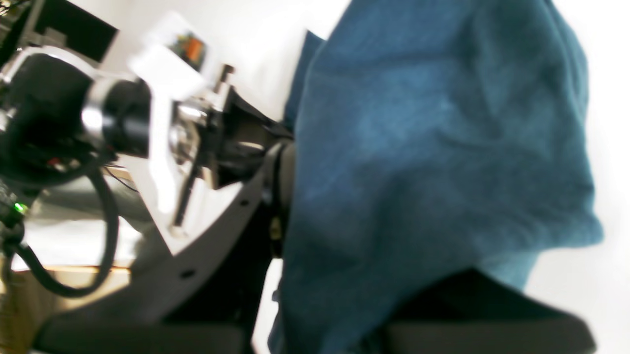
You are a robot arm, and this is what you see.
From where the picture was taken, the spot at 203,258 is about 6.2 centimetres away.
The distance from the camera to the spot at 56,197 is 75.1 centimetres.
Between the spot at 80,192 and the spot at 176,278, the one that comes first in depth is the spot at 176,278.
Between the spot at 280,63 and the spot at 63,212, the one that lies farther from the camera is the spot at 63,212.
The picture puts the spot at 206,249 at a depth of 6.5 centimetres.
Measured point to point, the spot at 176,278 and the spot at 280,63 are 28.8 centimetres apart.
